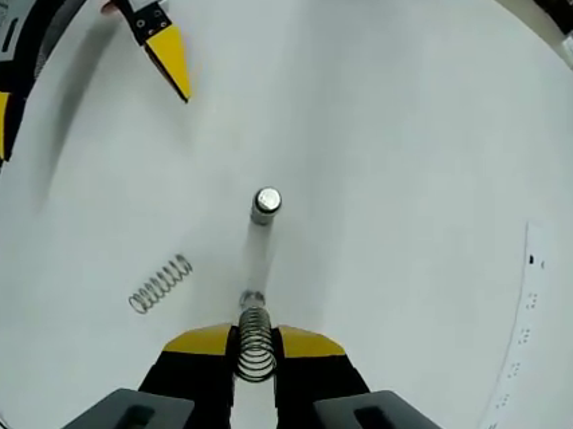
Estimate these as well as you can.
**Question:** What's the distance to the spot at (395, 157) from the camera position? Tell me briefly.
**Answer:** Close to 22.3 centimeters.

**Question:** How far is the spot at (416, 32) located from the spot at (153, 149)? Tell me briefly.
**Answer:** Close to 30.6 centimeters.

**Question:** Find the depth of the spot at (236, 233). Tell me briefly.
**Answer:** Looks like 19.6 centimeters.

